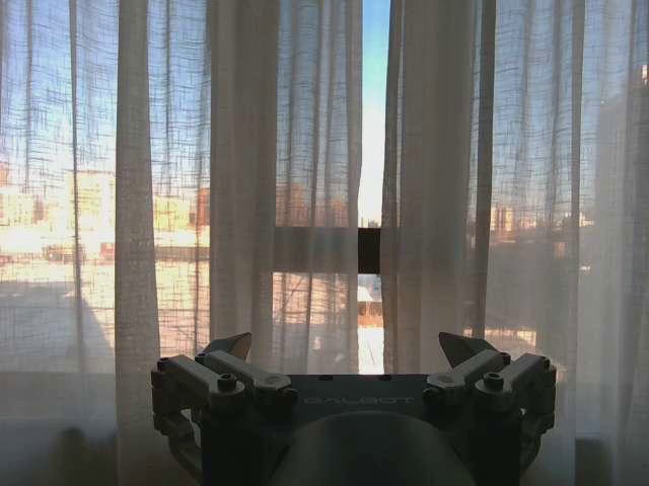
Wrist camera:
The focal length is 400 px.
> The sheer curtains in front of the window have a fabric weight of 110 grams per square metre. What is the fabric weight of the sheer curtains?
The sheer curtains have a fabric weight of 110 grams per square metre.
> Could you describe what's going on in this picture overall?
A dark robotic gripper with its two fingers spread apart faces a large window covered by sheer, pale curtains. Sunlit buildings and a blue sky show through the fabric. A narrow gap between the curtains gives a clearer look outside.
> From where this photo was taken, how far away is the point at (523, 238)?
3.19m
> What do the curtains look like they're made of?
Thin, sheer woven fabric
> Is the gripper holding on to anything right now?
No, its fingers are open with nothing held between them.
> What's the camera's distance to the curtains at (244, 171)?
3.11m
